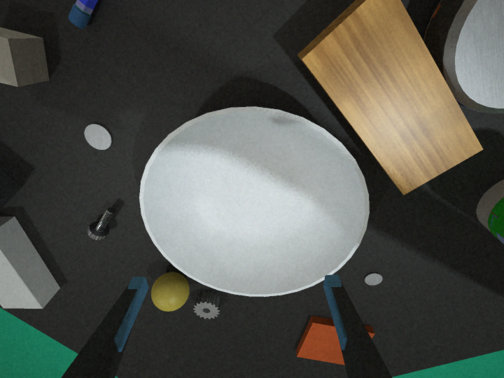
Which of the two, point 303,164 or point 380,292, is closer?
point 303,164

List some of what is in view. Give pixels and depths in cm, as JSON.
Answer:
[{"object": "coin", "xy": [98, 137], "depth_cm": 22.6}, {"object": "bolt", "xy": [101, 227], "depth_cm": 26.2}, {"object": "gear", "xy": [208, 305], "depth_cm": 30.5}, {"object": "bowl", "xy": [254, 202], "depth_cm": 24.5}, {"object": "block", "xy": [391, 91], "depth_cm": 15.9}, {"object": "ball", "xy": [170, 291], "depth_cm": 27.4}]

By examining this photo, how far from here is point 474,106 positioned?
16.4 centimetres

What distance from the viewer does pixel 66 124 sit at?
0.23 metres

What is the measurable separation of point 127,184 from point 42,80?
0.10 metres

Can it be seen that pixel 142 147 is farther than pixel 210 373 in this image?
No

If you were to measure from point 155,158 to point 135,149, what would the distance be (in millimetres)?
57

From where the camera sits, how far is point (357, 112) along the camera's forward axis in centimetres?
16.6

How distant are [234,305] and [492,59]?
0.32 m

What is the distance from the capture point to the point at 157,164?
0.638 ft

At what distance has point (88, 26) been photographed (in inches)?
7.38

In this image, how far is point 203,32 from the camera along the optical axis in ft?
0.60

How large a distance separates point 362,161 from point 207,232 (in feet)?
0.50

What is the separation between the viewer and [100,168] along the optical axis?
0.802 feet

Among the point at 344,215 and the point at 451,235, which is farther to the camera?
the point at 451,235

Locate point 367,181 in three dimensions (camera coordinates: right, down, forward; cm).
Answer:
(9.9, -0.6, 23.1)

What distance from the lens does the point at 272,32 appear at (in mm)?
181

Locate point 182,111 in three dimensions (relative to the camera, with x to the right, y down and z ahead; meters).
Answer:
(-0.056, -0.061, 0.212)
